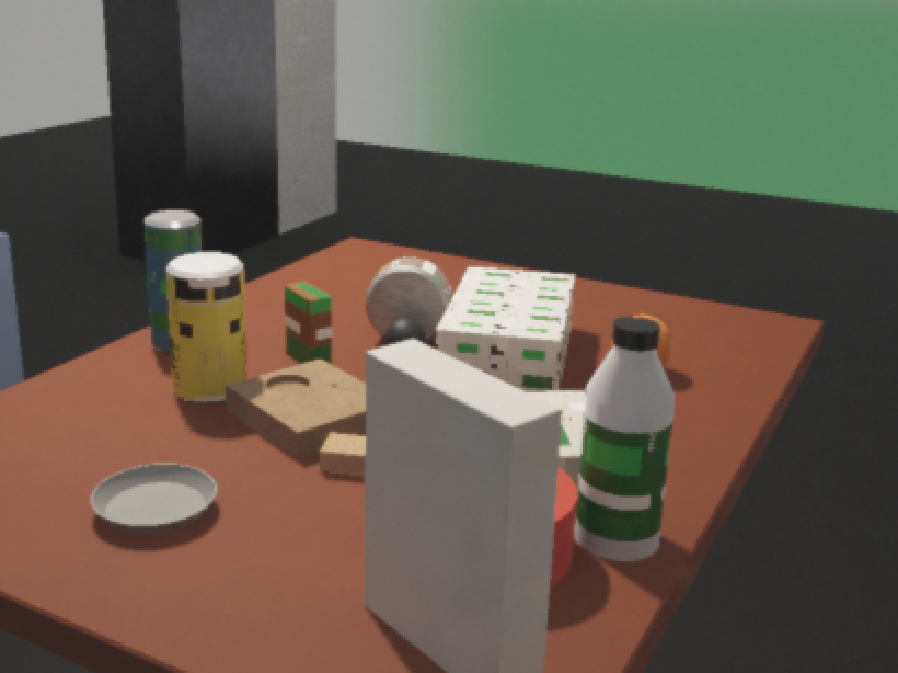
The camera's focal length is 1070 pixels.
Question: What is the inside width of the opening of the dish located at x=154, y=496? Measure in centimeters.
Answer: 8.6 cm

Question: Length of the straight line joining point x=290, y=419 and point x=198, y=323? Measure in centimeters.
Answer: 12.4 cm

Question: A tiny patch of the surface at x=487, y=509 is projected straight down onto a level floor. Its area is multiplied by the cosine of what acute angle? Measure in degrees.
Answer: 90°

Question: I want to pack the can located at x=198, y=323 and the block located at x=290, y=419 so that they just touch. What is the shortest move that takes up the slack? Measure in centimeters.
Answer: 1.1 cm

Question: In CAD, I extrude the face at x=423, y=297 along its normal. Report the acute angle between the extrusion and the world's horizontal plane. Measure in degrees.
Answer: 0°

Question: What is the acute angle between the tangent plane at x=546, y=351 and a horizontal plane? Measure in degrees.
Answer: 89°

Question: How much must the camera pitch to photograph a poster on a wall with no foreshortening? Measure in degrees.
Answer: 21°

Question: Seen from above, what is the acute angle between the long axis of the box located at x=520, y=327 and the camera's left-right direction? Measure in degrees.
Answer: 80°

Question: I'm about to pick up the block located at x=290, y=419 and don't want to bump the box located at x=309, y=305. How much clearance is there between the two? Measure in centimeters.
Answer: 2.7 cm

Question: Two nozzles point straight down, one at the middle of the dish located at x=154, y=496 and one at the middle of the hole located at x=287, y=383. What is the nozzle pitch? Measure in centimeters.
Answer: 19.1 cm

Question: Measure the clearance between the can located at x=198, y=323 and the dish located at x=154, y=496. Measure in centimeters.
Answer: 13.1 cm

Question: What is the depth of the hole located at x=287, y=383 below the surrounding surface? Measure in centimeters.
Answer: 0.7 cm

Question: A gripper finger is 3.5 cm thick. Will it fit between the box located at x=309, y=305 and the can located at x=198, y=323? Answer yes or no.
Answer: Yes

